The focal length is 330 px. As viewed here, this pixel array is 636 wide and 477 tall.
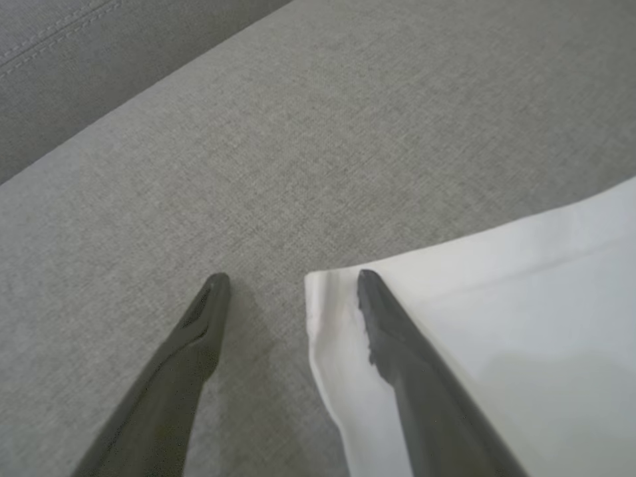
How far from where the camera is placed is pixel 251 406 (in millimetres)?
89

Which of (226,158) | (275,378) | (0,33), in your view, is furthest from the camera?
(0,33)

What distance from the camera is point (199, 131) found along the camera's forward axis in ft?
0.431

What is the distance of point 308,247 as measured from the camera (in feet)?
0.355

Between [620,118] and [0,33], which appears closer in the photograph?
[620,118]

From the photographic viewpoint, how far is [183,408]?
67mm

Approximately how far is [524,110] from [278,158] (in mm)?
98

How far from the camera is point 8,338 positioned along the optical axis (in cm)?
9.5

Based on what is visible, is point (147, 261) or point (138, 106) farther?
point (138, 106)

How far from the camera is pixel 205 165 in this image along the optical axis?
123 mm

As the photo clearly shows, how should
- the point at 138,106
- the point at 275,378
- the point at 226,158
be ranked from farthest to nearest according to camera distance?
the point at 138,106 > the point at 226,158 > the point at 275,378

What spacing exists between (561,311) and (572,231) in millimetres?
28

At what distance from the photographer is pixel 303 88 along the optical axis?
0.139 meters

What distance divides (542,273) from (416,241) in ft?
0.126

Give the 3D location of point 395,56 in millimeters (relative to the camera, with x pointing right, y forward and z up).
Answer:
(33, 147, 79)

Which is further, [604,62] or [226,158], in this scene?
[604,62]

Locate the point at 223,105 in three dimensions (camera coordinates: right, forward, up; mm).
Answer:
(-40, 138, 57)

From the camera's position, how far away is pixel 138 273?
0.342ft

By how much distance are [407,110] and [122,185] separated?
0.378 ft

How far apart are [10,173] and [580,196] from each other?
0.327 m

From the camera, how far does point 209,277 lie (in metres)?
0.104

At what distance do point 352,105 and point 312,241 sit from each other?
62mm

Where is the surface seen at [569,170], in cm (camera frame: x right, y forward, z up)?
(9.0, 12.2, 2.4)
